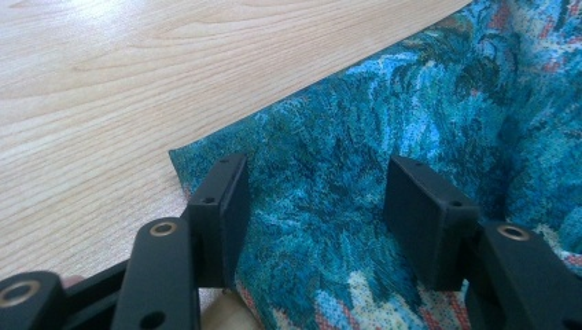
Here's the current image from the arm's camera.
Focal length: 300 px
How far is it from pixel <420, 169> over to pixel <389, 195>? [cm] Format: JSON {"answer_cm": 1.3}
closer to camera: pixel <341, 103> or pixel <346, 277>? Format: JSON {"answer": "pixel <346, 277>"}
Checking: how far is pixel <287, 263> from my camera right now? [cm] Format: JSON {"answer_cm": 8.6}
